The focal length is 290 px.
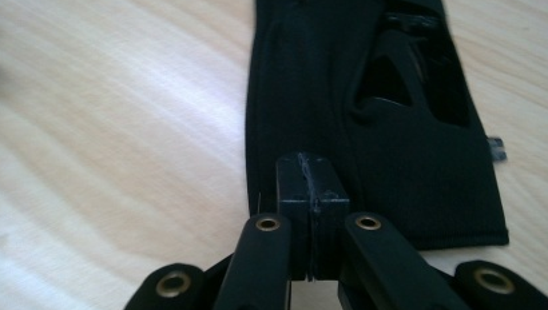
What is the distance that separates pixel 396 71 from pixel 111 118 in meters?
0.125

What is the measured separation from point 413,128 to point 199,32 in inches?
4.28

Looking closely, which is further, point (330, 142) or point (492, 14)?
point (492, 14)

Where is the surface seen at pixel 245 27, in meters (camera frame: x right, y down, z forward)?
(-0.014, -0.064, 0.146)

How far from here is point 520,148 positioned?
0.129m

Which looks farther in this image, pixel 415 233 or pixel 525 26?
pixel 525 26

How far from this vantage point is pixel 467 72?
0.462 feet

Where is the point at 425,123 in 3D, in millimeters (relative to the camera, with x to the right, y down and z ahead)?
(59, -12, 113)

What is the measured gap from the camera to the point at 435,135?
11.0 cm

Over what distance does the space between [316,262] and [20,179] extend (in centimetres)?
11.8

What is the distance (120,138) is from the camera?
0.121 metres

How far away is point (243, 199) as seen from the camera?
11.3 cm

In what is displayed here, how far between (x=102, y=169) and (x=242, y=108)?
6.2 centimetres

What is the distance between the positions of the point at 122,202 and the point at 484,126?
0.510ft

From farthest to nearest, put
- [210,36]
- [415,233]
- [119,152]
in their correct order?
[210,36] > [119,152] > [415,233]

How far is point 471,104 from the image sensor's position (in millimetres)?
121

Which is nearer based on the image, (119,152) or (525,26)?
(119,152)

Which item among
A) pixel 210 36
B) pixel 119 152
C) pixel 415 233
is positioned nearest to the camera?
pixel 415 233

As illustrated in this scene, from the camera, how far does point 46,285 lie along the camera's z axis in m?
0.100

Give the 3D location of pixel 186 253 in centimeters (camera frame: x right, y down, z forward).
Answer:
(-3.2, 3.6, 10.7)

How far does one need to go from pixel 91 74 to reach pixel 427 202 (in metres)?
0.150

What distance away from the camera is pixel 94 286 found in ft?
0.331

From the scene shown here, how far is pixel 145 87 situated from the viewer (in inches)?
5.16
